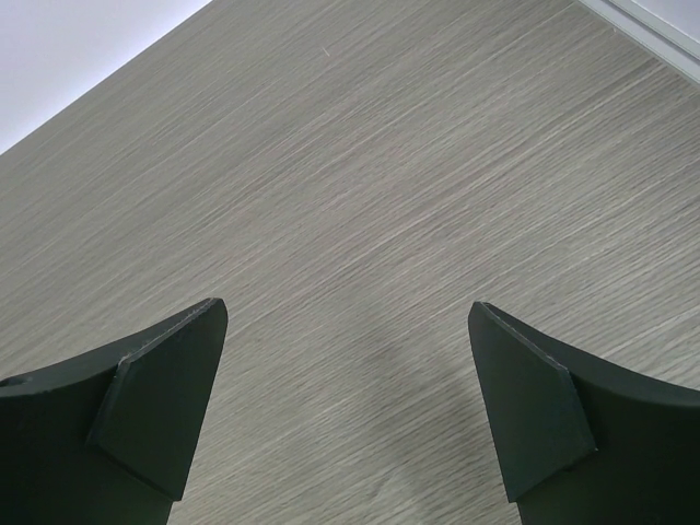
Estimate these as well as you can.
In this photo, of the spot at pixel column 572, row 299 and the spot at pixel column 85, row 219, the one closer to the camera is the spot at pixel column 572, row 299.
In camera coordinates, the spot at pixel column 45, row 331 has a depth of thirty-nine centimetres.
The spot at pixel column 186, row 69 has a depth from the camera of forty-seven centimetres.
